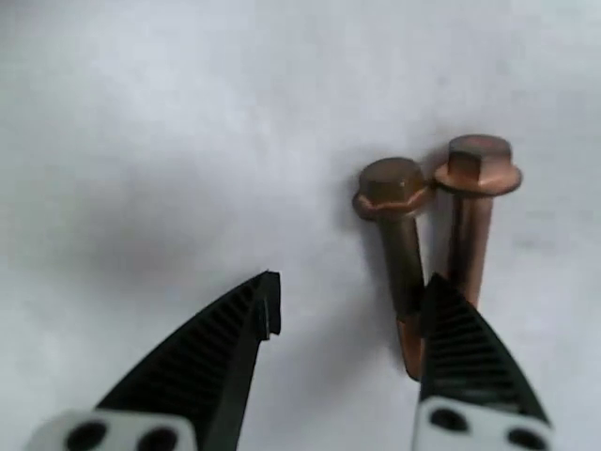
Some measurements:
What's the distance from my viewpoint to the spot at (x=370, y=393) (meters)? 0.158 meters
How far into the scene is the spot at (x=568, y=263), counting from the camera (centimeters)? 13.5 centimeters
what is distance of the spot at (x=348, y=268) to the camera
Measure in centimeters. 13.7 centimeters
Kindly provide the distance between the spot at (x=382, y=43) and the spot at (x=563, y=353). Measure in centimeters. 12.2 centimeters
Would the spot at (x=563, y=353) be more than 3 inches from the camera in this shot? yes
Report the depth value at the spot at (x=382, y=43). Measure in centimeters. 11.0 centimeters
